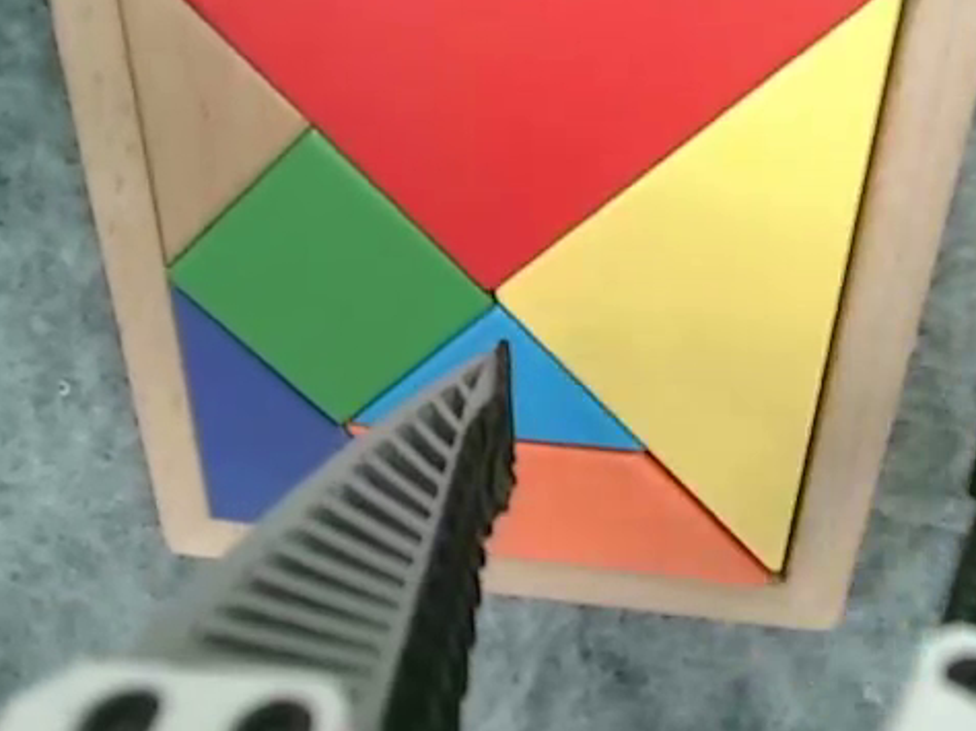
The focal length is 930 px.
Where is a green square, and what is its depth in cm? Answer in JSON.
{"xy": [322, 276], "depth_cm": 13.9}
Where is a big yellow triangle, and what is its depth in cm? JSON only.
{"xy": [744, 295], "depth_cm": 13.5}
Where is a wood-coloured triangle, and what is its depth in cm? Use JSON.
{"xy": [198, 110], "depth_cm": 12.9}
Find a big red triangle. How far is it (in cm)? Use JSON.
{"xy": [499, 68], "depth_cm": 12.2}
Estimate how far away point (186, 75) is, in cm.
12.7
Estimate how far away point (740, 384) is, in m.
0.142
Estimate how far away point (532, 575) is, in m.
0.163
